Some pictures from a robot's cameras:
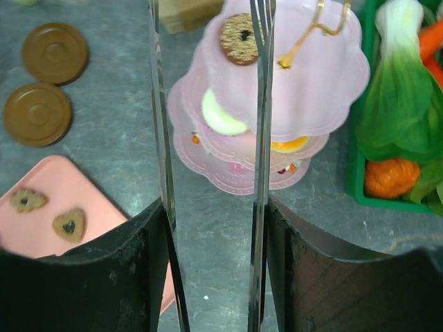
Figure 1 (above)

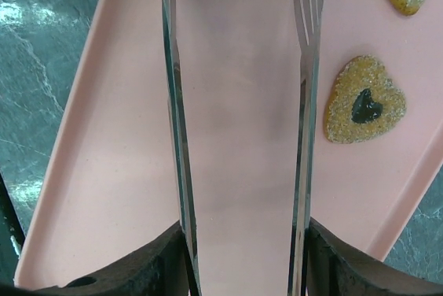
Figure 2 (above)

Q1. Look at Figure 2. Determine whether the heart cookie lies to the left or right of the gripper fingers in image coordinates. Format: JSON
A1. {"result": "right"}

